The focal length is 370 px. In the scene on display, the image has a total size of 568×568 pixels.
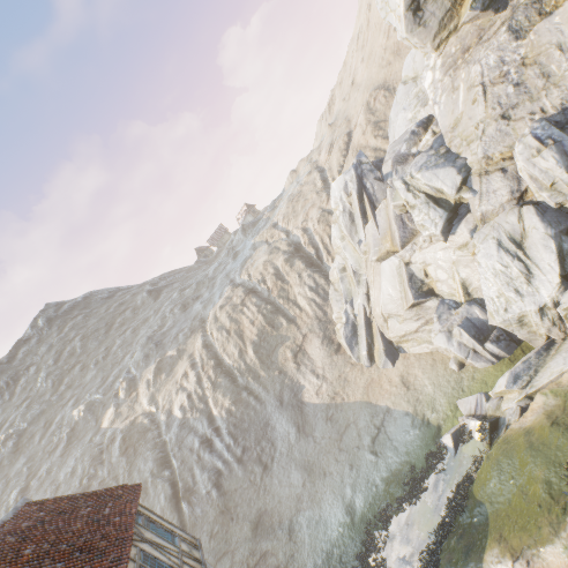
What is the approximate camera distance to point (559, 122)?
17238 mm

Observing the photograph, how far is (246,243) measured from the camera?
74088 millimetres

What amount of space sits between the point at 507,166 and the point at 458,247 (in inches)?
201

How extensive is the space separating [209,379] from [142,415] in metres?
13.3

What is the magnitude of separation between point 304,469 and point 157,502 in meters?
16.5

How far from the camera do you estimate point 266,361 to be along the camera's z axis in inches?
1525

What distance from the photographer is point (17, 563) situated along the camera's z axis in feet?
29.2

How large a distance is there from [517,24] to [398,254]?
1389cm

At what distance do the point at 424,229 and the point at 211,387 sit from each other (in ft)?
94.1

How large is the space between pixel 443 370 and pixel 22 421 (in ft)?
273

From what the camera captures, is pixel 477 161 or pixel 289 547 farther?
pixel 289 547

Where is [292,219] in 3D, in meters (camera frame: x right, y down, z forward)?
(1.31, -8.98, 52.73)

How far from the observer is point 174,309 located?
71.8 meters

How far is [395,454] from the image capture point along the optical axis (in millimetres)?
22103

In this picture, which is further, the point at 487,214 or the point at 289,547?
the point at 289,547

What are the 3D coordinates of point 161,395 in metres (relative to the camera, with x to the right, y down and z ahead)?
(-16.36, 14.98, 49.50)

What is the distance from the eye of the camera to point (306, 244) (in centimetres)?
4468

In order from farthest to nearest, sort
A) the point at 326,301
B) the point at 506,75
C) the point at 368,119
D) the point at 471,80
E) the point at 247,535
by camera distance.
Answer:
1. the point at 368,119
2. the point at 326,301
3. the point at 247,535
4. the point at 471,80
5. the point at 506,75

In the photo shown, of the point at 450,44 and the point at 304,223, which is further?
the point at 304,223

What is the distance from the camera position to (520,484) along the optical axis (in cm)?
1395

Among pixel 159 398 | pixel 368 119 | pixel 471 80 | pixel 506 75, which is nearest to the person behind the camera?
pixel 506 75

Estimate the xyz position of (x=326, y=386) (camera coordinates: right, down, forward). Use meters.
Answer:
(3.68, 8.88, 31.48)

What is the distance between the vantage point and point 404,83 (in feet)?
111
